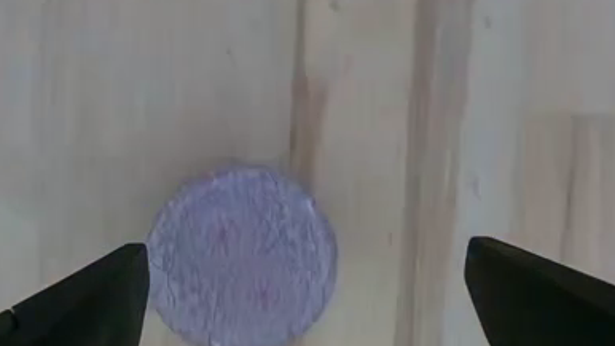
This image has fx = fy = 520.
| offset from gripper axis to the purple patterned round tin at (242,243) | Left 1.4cm, down 2.1cm. |
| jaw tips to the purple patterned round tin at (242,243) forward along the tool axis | 4.6cm. |
